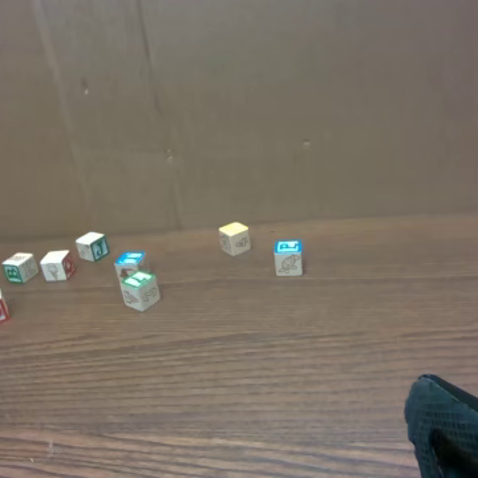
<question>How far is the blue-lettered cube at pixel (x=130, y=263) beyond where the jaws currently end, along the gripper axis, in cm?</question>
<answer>38.2</answer>
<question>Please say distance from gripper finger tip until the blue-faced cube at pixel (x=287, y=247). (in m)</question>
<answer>0.408</answer>
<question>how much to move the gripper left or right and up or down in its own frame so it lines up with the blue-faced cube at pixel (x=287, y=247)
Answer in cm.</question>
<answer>right 9.4, down 14.3</answer>
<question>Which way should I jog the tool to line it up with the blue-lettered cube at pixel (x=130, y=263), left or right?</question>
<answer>left</answer>
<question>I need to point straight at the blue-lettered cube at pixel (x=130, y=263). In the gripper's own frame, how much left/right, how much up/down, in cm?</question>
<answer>left 8.8, down 17.1</answer>
